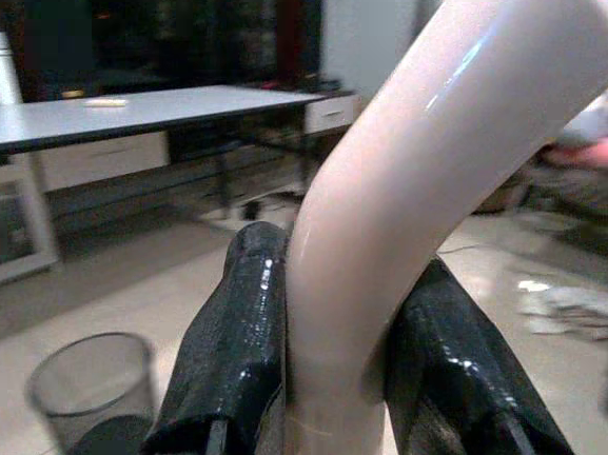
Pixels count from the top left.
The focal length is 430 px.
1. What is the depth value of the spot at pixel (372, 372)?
7.2 centimetres
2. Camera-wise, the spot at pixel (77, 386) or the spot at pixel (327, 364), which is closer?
The spot at pixel (327, 364)
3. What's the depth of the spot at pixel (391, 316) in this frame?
6.7 centimetres
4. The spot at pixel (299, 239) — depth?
6.8 centimetres
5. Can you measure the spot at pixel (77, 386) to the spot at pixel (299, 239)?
96.9 centimetres
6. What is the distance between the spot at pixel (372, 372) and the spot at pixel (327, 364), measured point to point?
0.8 centimetres
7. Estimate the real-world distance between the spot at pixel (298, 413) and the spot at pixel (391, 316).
2.6 centimetres
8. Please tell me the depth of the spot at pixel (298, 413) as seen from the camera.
7.6 centimetres
